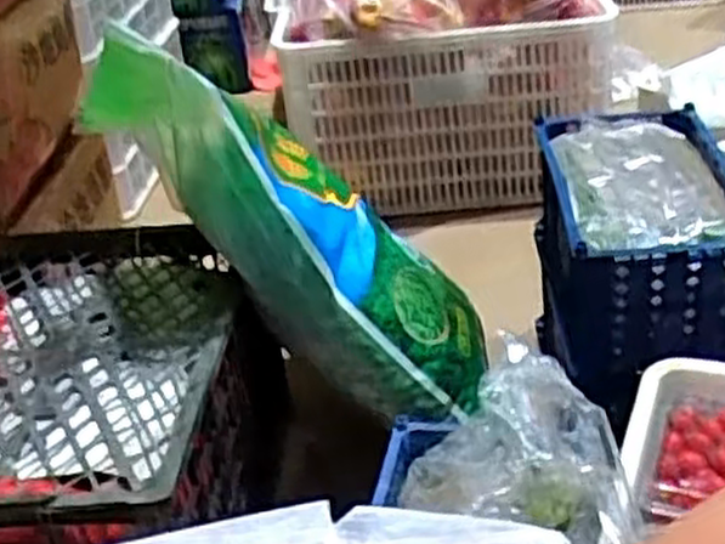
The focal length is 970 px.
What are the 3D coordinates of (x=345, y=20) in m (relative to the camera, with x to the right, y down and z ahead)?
(-0.029, -0.425, 1.628)

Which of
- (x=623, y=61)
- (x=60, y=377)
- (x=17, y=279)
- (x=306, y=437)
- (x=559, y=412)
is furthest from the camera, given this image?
(x=623, y=61)

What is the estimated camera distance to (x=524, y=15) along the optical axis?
5.279 feet

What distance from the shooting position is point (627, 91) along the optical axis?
2181 millimetres

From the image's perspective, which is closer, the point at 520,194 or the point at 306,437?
the point at 306,437

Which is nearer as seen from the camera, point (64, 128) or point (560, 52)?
point (64, 128)

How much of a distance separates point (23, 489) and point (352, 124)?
1.03 m

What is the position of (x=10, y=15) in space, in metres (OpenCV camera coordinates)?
(-0.458, -0.336, 1.287)

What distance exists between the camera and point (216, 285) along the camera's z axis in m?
1.18

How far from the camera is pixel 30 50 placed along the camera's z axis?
137.3 cm

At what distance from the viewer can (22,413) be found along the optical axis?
986 mm

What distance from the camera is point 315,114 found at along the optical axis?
1.71 meters

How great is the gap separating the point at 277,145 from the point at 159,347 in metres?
0.26

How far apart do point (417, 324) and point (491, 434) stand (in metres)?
0.20

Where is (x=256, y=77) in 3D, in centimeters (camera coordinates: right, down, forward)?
(-27.1, -50.3, 250.8)

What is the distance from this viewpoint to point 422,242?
66.07 inches

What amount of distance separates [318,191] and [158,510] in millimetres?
416

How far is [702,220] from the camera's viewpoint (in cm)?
103.4

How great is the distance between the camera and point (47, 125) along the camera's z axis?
58.21 inches

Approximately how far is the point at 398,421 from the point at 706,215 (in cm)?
40.7

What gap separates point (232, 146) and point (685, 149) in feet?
1.81

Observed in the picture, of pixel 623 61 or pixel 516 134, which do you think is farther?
pixel 623 61

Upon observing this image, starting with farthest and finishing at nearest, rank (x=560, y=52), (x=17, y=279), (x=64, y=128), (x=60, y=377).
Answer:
1. (x=560, y=52)
2. (x=64, y=128)
3. (x=17, y=279)
4. (x=60, y=377)
